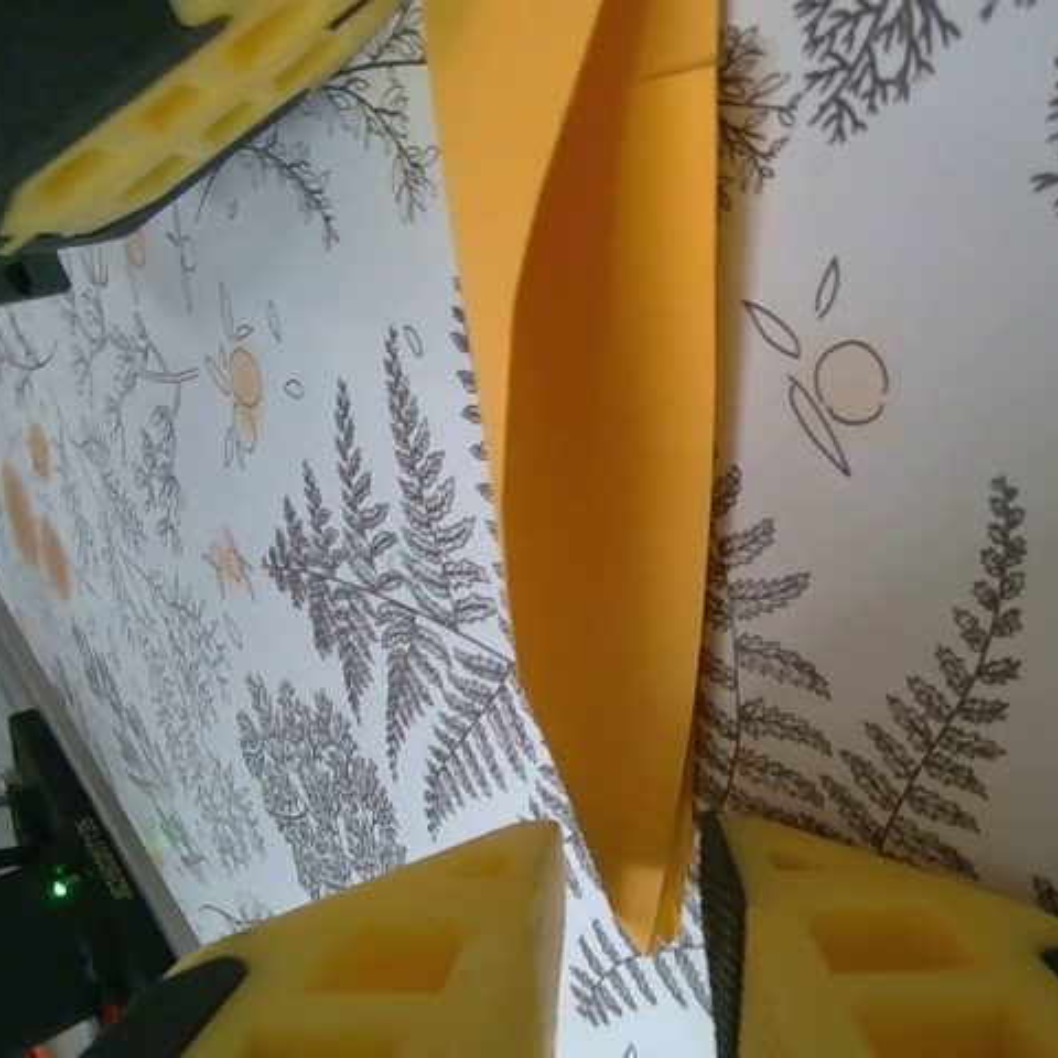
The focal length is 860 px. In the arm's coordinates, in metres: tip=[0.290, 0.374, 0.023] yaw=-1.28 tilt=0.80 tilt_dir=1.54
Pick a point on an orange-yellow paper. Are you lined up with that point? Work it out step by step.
Orange-yellow paper: at (574, 104)
Where the gripper would land if lowered vertically: (678, 831)
Offset right in the image ≈ -0.009 m
Offset up in the image ≈ 0.078 m
Image right, in the arm's axes = (cos(yaw), sin(yaw)) = (cos(-1.28), sin(-1.28)) = (0.287, -0.958)
Image up, in the arm's axes = (-sin(yaw), cos(yaw)) = (0.958, 0.287)
Move = offset right · image right + offset up · image up = -0.009 · (0.287, -0.958) + 0.078 · (0.958, 0.287) = (0.072, 0.031) m
New position = tip + move = (0.290, 0.374) + (0.072, 0.031) = (0.362, 0.405) m
Distance to move = √(0.072² + 0.031²) = 0.078 m
Lined up (within 0.02 m)? 0.078 ≥ 0.02, so no
